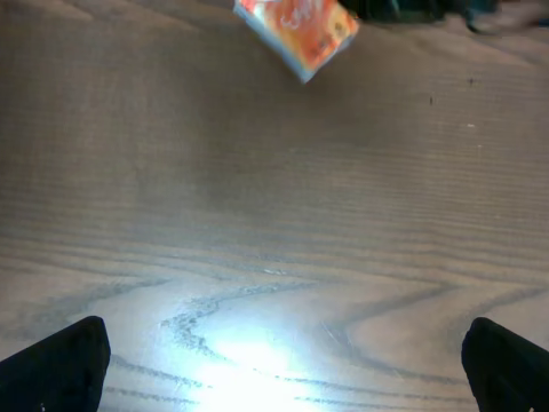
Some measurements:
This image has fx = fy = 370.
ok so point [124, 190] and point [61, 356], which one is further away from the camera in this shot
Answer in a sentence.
Point [124, 190] is further away.
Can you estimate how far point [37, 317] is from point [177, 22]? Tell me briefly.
Around 23.2 centimeters.
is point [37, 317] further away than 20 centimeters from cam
yes
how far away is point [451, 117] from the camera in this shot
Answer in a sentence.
Its depth is about 29.2 centimeters.
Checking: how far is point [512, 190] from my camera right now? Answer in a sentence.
It's 29.7 centimeters away.
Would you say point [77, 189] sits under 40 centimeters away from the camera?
yes
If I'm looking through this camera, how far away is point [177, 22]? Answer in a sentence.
I'd estimate 27.1 centimeters.
